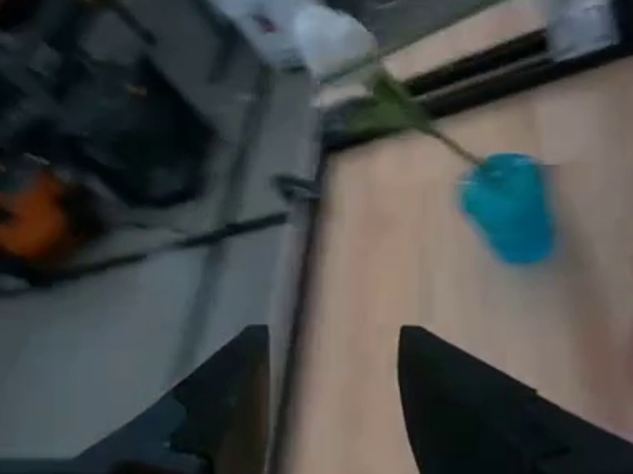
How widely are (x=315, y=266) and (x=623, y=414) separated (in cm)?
32.9

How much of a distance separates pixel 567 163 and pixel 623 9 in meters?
0.158

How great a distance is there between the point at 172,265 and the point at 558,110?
75.35 inches

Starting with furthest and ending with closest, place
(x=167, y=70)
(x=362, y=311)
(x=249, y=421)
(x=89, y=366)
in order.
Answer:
(x=167, y=70)
(x=89, y=366)
(x=362, y=311)
(x=249, y=421)

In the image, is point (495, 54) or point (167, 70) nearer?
point (495, 54)

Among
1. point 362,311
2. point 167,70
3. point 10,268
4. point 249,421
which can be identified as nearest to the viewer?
point 249,421

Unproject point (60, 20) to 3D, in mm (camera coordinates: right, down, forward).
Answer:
(-1619, -1367, 3379)

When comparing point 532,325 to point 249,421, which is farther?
point 532,325

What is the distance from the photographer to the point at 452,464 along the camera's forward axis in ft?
0.272

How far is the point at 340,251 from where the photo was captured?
0.601 meters

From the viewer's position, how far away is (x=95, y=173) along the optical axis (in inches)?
97.80

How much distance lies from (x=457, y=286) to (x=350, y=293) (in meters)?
0.112

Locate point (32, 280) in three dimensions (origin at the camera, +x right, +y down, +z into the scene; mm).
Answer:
(-1438, 220, 2659)

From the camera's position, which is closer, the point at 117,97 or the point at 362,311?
the point at 362,311

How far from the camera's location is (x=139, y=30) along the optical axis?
12.987 feet

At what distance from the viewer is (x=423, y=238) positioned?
55.2 centimetres

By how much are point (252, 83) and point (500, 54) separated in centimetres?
233.5

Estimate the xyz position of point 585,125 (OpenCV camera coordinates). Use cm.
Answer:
(25.8, -10.7, 53.0)

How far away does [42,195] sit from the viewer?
252.0 centimetres

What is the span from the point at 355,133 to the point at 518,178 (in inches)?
11.74

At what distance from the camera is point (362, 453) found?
0.450 m

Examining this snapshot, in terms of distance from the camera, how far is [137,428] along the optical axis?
62 millimetres

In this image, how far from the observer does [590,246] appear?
45.5 centimetres
